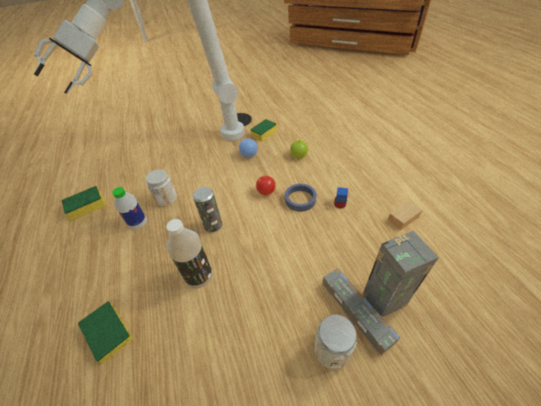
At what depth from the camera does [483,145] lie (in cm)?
100.2

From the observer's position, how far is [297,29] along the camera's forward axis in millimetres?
1634

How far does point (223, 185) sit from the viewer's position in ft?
3.11

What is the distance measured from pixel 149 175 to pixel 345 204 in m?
0.57

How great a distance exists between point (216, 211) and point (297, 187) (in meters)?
0.26

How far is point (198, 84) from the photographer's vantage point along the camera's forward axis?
4.754 feet

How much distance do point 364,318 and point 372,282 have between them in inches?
2.93

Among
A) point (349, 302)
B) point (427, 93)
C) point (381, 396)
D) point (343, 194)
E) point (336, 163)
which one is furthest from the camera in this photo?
point (427, 93)

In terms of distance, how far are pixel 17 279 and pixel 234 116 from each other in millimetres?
795

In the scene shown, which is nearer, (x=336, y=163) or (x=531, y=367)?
(x=531, y=367)

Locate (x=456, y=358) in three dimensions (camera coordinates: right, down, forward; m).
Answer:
(0.363, 0.304, 0.571)

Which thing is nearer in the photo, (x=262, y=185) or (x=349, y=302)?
(x=349, y=302)

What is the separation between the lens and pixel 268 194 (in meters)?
0.89

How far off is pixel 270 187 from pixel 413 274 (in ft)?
1.54

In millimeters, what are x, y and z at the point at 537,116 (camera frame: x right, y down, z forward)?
(1002, -323, 1095)

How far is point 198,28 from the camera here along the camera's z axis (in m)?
0.84

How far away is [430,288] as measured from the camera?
2.198 ft

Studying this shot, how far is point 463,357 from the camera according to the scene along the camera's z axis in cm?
57.1

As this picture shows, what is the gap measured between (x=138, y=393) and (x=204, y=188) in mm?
452

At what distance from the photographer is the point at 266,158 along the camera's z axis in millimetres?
1025

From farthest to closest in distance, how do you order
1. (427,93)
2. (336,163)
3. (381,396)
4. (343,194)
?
(427,93)
(336,163)
(343,194)
(381,396)

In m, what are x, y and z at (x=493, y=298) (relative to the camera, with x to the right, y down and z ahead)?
(0.492, 0.211, 0.645)

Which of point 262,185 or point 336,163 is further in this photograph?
point 336,163
